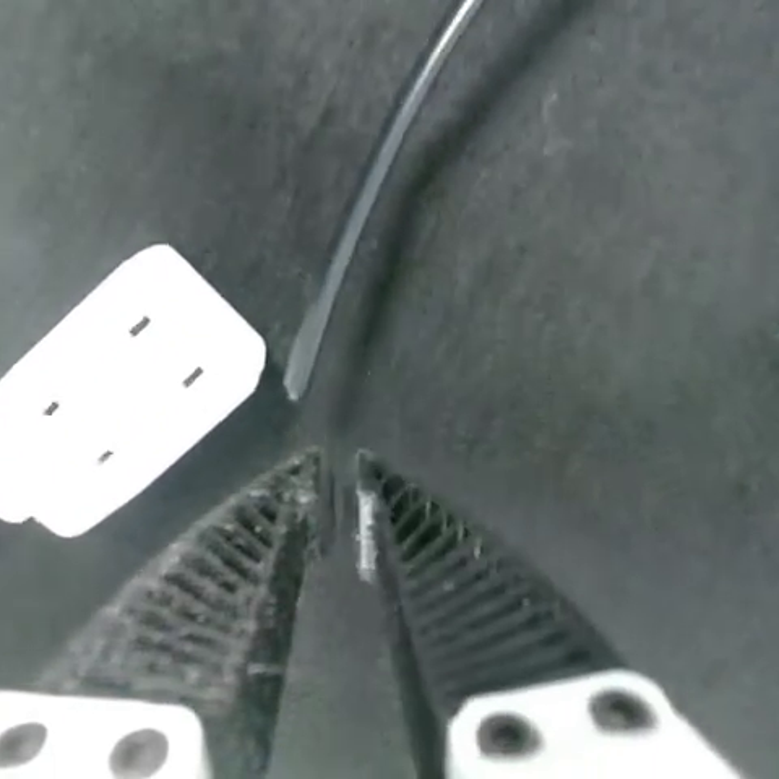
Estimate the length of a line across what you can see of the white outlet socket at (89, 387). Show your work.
Physical span ≈ 3.0 cm
Endpoints: (42, 338), (166, 468)
Span in the image = √((166 - 42)² + (468 - 338)²) = 180 px
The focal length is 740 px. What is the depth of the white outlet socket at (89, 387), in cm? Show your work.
Distance from the camera = focal length × physical span / span in the image = 740 × 3.0 / 180 = 12.3 cm
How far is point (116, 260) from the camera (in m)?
0.137
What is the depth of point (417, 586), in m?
0.097
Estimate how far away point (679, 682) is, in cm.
15.5
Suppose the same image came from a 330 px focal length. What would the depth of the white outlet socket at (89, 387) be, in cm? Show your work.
Distance from the camera = focal length × physical span / span in the image = 330 × 3.0 / 180 = 5.5 cm
